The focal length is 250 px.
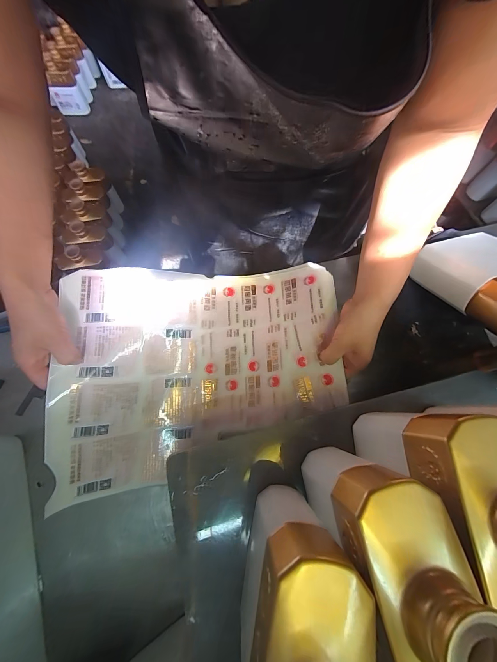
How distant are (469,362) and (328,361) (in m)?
0.161

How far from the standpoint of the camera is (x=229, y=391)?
0.390m

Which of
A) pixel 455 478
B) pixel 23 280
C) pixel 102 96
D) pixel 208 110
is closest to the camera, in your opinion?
pixel 455 478

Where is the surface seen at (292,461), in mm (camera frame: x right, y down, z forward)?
(46, 139, 268)

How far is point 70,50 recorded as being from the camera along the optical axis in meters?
0.251

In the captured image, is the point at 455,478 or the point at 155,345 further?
the point at 155,345

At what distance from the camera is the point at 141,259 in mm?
855

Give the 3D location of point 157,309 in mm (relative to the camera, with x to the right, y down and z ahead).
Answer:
(-135, -32, 375)

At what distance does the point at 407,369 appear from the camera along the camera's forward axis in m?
0.443

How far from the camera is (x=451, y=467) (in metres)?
0.149

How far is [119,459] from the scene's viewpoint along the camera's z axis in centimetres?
34.5

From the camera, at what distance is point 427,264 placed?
326mm

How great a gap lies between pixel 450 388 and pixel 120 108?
1483 millimetres

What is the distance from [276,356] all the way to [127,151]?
3.464 ft

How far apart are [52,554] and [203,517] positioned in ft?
0.807

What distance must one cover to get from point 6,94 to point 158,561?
0.540 m

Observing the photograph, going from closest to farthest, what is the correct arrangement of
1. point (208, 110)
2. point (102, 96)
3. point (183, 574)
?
point (208, 110)
point (183, 574)
point (102, 96)

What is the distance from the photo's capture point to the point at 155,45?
0.537ft

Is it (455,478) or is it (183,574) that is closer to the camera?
(455,478)

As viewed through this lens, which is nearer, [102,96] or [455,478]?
[455,478]

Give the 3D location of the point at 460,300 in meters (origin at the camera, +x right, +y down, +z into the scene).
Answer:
(0.243, -0.035, 0.289)

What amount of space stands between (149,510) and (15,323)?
291 millimetres

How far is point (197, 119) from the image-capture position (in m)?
0.218
